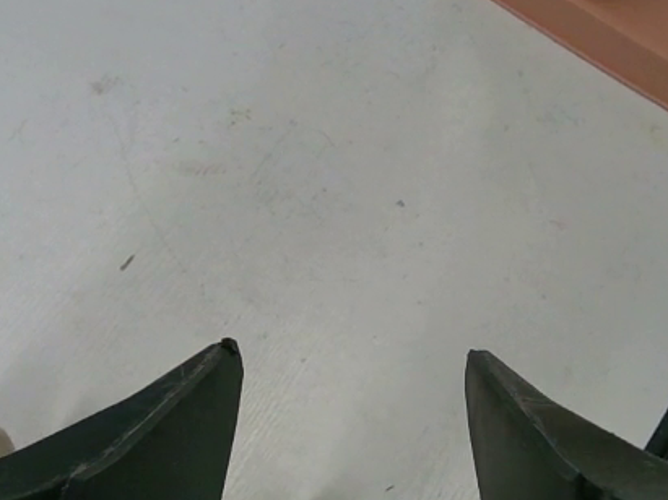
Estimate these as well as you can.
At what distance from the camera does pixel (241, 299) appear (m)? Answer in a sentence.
The camera's distance to pixel (241, 299) comes out to 0.419 m.
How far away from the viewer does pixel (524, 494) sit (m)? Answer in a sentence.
From the lens, pixel (524, 494) is about 0.088 m away.
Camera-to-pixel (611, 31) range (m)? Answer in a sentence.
The distance between the lens and pixel (611, 31) is 0.428 m.
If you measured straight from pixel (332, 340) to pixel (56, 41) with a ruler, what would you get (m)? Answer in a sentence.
The real-world distance between pixel (332, 340) and pixel (56, 41) is approximately 0.287 m.
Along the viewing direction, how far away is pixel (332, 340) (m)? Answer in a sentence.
Looking through the camera, pixel (332, 340) is about 0.411 m away.
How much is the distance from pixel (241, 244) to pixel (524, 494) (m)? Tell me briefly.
Straight-line distance, pixel (241, 244) to pixel (524, 494): 0.353 m.
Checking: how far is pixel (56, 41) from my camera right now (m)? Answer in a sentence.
The distance between the lens and pixel (56, 41) is 0.467 m.
